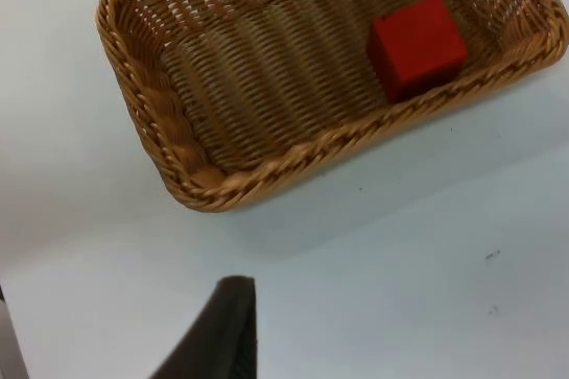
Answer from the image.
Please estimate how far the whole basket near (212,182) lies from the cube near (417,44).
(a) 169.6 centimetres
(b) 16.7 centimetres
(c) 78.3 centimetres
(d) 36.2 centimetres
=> b
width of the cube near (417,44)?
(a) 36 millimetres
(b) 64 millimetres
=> b
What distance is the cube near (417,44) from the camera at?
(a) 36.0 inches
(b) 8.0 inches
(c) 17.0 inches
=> c
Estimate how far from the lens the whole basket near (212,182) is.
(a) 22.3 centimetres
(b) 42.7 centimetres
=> b
